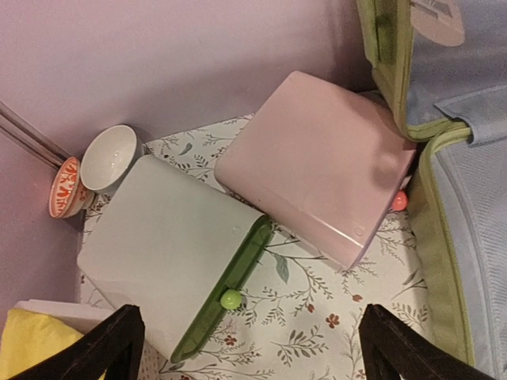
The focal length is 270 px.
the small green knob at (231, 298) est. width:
0.9 in
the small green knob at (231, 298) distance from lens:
10.8 in
